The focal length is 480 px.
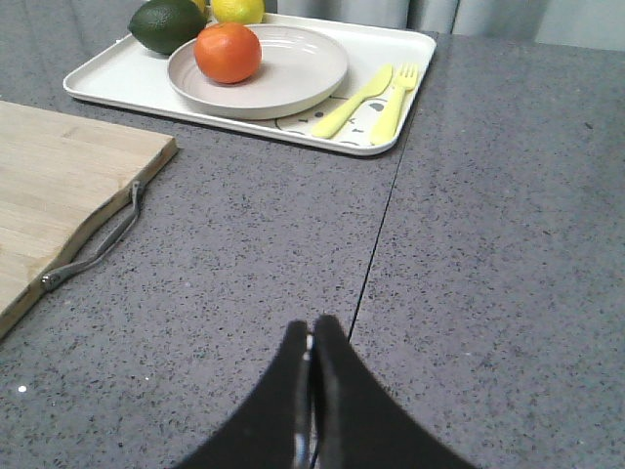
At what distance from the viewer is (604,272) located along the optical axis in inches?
13.61

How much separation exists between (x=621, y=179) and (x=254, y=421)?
1.479 ft

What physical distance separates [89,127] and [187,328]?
0.835 feet

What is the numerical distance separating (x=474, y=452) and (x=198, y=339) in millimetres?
174

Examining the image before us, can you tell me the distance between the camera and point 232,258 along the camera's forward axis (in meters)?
0.360

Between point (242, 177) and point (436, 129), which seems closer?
point (242, 177)

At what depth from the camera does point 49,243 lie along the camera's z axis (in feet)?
1.155

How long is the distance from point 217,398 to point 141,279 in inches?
4.40

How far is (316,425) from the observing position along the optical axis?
0.322ft

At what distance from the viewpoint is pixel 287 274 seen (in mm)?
348

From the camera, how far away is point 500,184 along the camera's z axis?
0.418 metres

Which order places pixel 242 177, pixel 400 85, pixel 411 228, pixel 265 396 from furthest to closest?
pixel 400 85 → pixel 242 177 → pixel 411 228 → pixel 265 396

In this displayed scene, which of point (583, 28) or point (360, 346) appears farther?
point (583, 28)

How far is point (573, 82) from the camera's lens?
0.545 metres

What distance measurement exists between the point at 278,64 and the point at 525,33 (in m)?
0.335

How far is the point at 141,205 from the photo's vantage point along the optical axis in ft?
1.327

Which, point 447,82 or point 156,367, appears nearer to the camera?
point 156,367

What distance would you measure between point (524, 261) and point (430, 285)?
0.076m

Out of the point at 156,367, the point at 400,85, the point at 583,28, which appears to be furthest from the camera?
the point at 583,28

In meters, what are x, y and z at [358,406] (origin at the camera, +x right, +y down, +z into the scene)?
(0.008, 0.029, 0.076)

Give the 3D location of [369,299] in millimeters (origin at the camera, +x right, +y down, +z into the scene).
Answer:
(41, 52, 330)

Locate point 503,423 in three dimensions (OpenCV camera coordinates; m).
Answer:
(0.107, 0.111, 0.269)

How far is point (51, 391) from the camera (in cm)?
28.7
